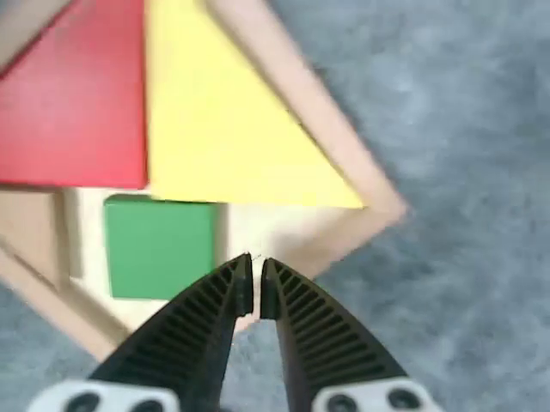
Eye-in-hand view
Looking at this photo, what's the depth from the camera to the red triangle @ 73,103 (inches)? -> 4.4
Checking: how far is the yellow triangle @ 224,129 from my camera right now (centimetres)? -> 11.7
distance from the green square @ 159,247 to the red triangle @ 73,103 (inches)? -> 2.0
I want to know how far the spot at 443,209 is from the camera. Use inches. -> 5.5
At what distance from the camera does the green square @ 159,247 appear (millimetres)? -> 127
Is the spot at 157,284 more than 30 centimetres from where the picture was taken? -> no
